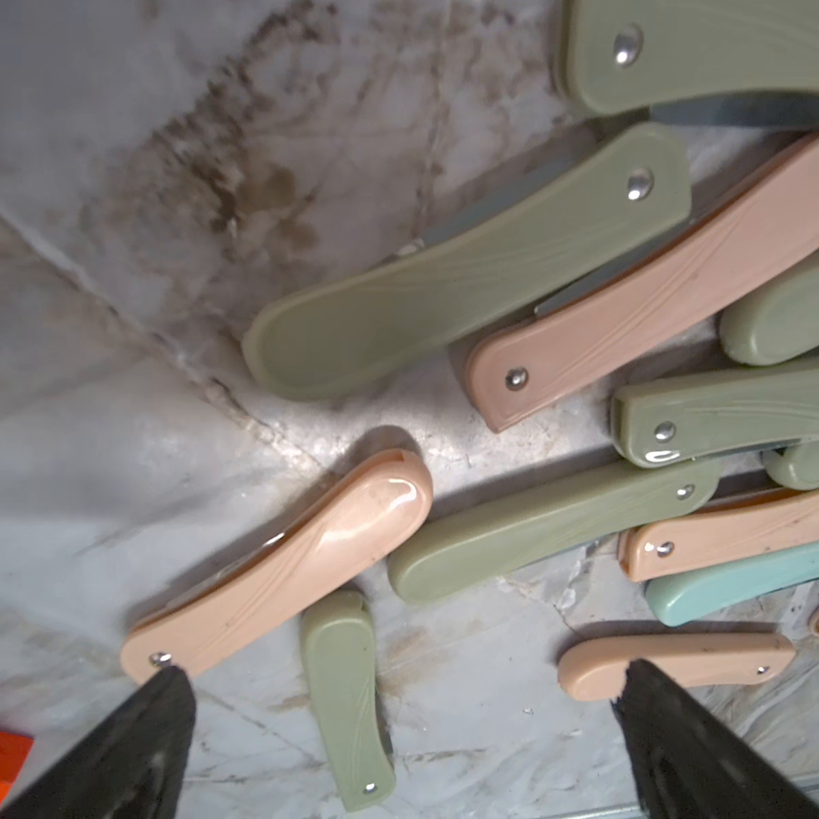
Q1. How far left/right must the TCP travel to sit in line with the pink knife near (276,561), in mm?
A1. 33 mm left

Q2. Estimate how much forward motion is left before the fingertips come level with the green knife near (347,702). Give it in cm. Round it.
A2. Around 3 cm

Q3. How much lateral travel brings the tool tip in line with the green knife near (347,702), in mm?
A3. 19 mm left

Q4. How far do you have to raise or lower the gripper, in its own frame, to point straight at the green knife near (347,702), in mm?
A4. 52 mm down

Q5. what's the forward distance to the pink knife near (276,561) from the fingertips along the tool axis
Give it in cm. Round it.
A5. Around 3 cm

